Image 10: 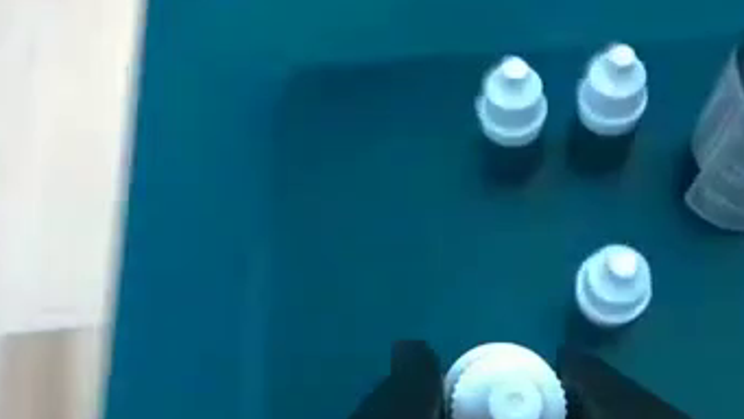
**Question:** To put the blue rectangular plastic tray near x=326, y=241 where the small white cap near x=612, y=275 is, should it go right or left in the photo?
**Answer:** Right.

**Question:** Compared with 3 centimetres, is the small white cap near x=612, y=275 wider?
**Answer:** Nope.

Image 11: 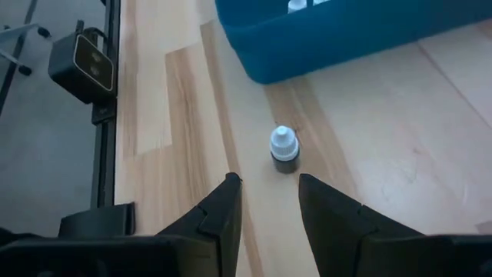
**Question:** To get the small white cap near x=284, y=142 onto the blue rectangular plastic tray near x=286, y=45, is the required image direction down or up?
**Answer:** Up.

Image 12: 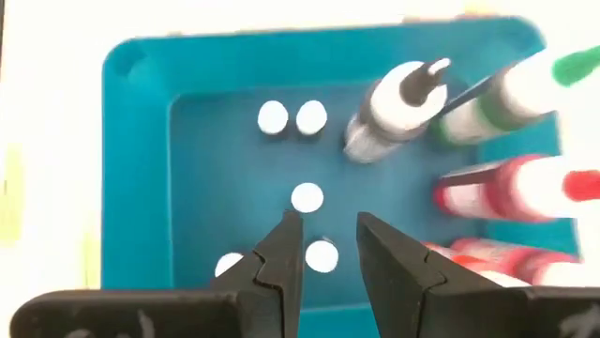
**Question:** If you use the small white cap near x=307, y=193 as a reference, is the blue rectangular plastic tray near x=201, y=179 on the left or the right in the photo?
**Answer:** Left.

